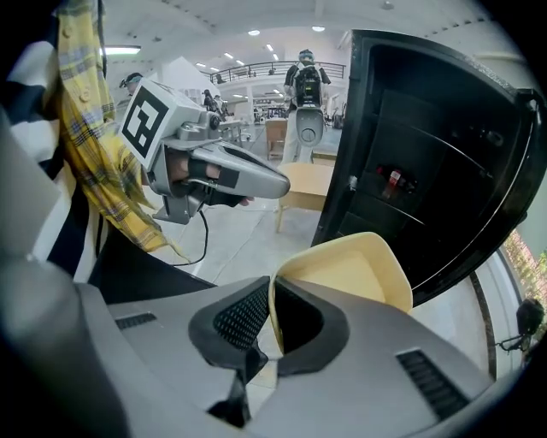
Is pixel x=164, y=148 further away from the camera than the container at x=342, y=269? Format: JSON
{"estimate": false}

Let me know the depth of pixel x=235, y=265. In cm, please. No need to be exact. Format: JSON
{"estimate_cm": 81}

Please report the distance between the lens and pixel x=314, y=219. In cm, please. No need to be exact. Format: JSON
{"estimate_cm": 110}

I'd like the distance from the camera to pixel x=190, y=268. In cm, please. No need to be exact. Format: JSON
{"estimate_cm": 78}

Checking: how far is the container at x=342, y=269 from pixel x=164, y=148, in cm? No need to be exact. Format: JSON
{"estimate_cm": 21}

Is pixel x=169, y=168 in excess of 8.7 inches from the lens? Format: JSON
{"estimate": false}

